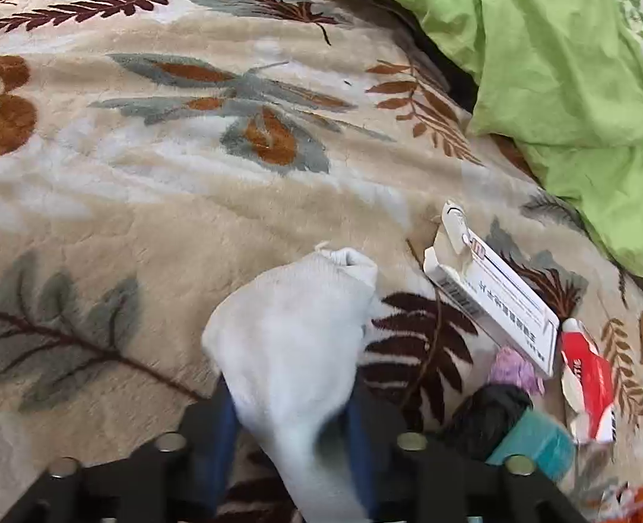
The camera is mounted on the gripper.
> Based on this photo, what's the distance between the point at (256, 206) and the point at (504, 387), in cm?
13.6
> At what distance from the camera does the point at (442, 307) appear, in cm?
18.5
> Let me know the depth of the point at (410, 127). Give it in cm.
27.2
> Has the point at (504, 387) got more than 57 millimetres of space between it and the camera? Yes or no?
yes
